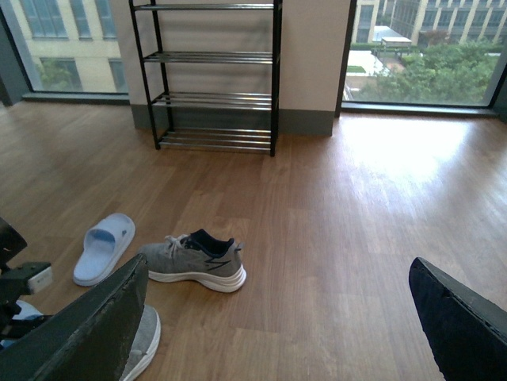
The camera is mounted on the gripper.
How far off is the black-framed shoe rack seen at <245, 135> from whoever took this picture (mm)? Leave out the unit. 1436
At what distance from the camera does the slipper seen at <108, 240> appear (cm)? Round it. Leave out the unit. 80
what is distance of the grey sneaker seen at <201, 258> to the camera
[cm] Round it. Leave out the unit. 68
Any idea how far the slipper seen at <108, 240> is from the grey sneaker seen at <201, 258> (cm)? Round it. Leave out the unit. 29
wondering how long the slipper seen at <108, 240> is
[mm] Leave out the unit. 206
